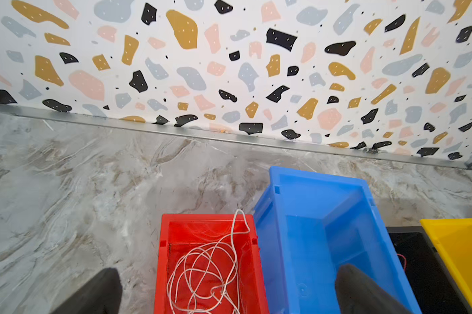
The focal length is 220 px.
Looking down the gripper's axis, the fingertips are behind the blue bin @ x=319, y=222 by 23.9 cm.
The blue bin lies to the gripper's right.
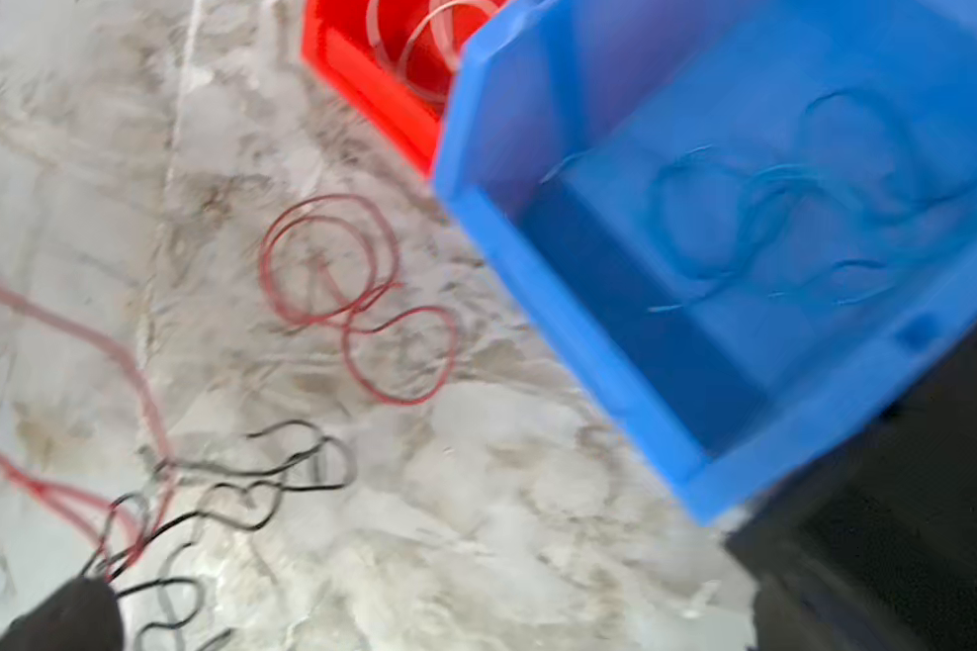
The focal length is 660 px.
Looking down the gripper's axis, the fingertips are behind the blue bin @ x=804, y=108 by 22.9 cm.
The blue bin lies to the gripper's right.
